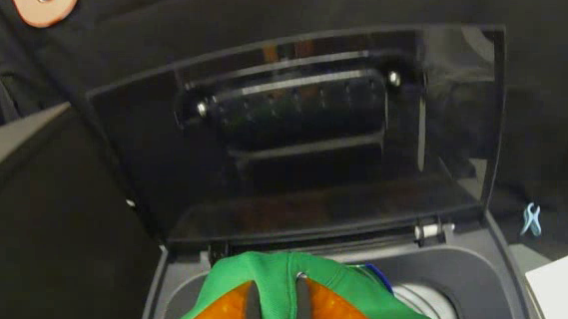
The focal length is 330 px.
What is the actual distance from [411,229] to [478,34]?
0.23m

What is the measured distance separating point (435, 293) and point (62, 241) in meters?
0.40

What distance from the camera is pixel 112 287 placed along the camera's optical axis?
0.922ft

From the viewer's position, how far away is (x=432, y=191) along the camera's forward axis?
31.0cm

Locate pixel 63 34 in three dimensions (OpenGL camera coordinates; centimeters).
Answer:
(-64.4, 41.8, -73.1)

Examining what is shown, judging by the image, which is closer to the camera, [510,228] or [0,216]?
[0,216]

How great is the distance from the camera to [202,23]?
0.70 meters

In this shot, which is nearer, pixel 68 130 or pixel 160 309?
pixel 68 130

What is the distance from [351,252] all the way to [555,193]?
1063 millimetres

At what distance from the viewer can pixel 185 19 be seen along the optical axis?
0.69 meters

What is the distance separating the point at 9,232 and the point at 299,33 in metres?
0.70

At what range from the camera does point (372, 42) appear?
0.24 meters

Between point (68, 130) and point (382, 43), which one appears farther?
point (68, 130)

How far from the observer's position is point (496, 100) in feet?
0.81

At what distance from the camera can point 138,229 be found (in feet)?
1.14

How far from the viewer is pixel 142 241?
0.35 meters

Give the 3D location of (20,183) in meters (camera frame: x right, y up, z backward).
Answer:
(-0.214, -0.024, -0.203)

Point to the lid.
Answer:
(309, 130)
